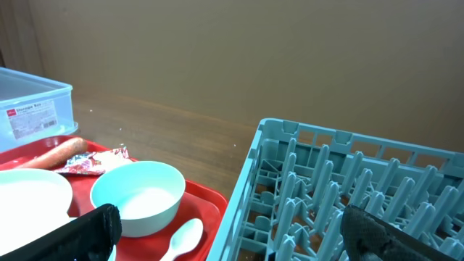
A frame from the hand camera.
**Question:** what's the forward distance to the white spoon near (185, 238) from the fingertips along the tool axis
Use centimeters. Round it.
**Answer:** ~14 cm

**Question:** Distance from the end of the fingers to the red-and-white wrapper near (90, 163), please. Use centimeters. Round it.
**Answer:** ~39 cm

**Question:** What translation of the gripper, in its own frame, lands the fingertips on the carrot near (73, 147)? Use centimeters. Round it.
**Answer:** 28 cm to the left; 13 cm down; 29 cm forward

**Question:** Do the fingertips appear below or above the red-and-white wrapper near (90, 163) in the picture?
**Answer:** below

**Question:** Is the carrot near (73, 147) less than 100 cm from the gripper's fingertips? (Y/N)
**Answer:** Y

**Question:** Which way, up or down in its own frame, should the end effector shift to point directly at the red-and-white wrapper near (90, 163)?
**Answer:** down

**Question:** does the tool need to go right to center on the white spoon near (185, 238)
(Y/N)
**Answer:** N

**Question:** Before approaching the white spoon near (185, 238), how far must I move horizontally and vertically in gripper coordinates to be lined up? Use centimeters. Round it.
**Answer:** 6 cm to the left; 17 cm down

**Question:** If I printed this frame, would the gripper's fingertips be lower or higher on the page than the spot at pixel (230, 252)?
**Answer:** higher

